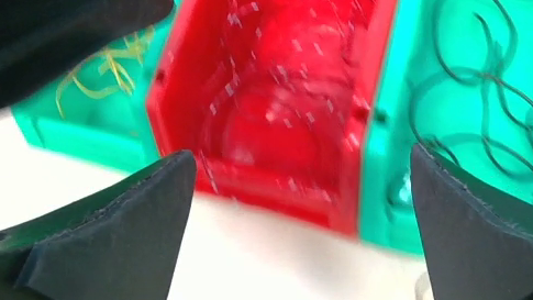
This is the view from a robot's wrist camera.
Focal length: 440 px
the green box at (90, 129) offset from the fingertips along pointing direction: 7.9 centimetres
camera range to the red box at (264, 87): 29.8 centimetres
